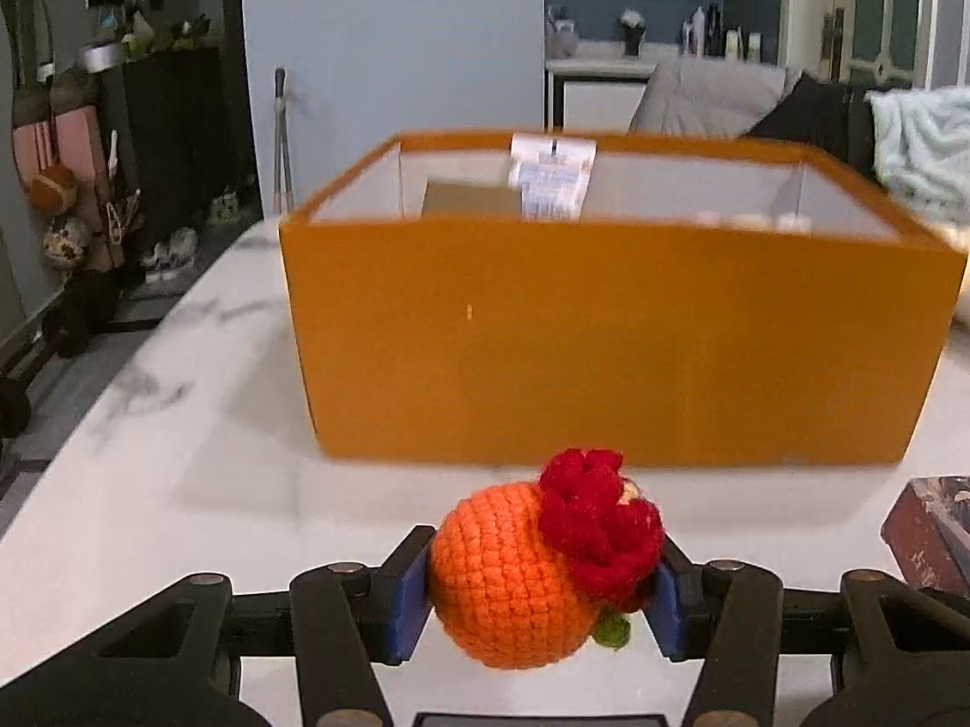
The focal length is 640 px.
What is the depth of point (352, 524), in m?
0.244
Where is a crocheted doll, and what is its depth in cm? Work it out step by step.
Location: (542, 565)
Endpoints: (441, 619), (660, 517)
Apparent span = √((660 − 441)² + (619 − 517)²) = 242 px
Real span ≈ 4.6 cm
Depth = focal length × real span ÷ apparent span = 640 × 4.6 ÷ 242 = 12.2 cm
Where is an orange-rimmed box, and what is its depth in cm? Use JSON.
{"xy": [661, 336], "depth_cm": 24.3}
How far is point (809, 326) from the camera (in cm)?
23.8
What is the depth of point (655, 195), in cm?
37.7
